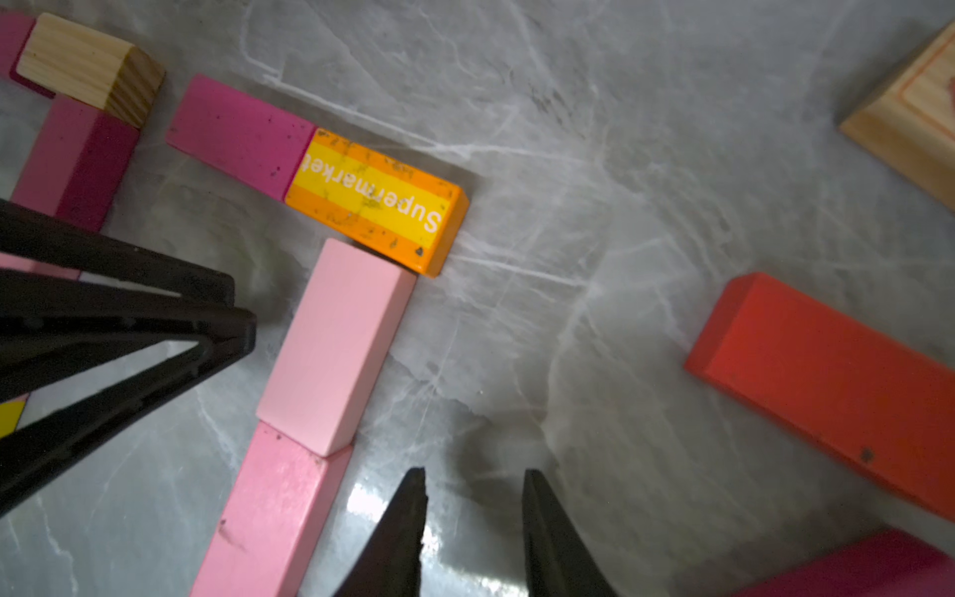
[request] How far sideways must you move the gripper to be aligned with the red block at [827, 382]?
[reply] Right by 0.087m
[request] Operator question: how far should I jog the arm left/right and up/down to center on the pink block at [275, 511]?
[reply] Left by 0.063m / down by 0.015m
